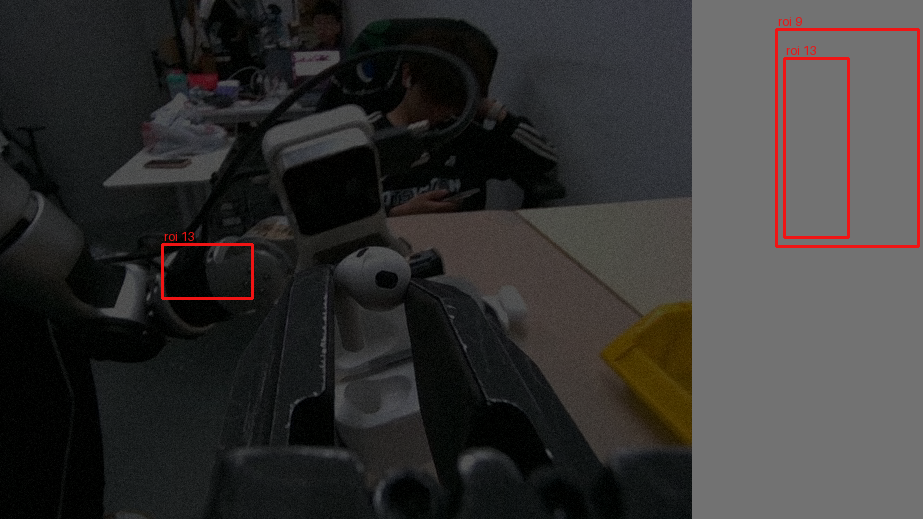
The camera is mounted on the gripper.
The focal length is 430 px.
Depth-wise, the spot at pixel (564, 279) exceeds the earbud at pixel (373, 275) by 16.3 inches.
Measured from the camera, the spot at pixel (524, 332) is 16.8 inches away.
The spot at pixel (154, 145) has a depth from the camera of 57.4 inches.
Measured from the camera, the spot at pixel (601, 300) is 18.6 inches away.
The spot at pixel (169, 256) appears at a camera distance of 12.4 inches.
